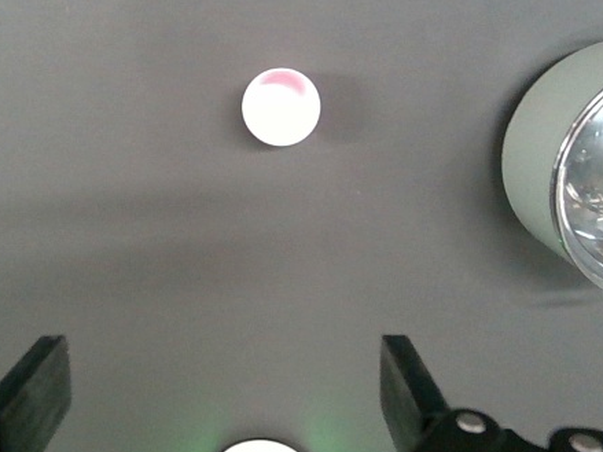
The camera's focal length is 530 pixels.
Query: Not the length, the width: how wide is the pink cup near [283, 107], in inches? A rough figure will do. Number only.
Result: 3
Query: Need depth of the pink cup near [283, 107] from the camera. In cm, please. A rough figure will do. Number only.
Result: 54
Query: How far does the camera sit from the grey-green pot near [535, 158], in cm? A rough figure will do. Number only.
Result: 52
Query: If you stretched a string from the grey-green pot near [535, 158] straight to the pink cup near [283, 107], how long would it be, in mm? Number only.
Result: 251
